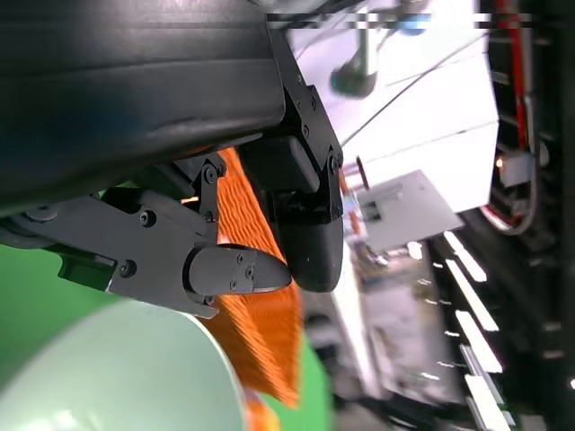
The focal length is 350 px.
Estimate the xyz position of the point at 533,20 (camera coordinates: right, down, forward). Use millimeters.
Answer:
(2584, -2116, 3741)

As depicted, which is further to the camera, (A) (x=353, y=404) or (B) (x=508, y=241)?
(B) (x=508, y=241)

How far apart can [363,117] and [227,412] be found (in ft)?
6.69

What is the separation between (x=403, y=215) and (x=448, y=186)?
3.394ft

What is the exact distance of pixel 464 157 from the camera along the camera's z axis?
7.186 ft

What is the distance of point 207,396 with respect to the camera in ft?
0.88

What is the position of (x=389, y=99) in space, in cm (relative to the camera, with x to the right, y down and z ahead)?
(56.8, -69.3, 207.1)

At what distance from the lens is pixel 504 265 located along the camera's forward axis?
5562 millimetres

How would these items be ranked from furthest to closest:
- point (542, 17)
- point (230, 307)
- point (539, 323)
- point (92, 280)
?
point (539, 323) > point (542, 17) > point (230, 307) > point (92, 280)

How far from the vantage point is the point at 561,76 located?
11.731ft

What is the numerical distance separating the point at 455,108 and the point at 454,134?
0.497ft

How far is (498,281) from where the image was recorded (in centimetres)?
558.6

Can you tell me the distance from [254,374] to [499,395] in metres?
6.51

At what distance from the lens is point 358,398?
5.842 feet

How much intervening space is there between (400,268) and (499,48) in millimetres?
3499

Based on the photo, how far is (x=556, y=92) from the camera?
376.4 cm

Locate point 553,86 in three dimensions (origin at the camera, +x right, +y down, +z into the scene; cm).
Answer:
(282.8, -141.1, 376.7)

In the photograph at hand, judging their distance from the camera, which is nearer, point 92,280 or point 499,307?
point 92,280

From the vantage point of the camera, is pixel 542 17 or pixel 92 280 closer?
pixel 92 280

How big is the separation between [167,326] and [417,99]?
212.2 centimetres

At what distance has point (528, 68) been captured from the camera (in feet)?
12.38

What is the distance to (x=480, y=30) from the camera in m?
1.85

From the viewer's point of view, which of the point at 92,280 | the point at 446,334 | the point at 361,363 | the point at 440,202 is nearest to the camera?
the point at 92,280
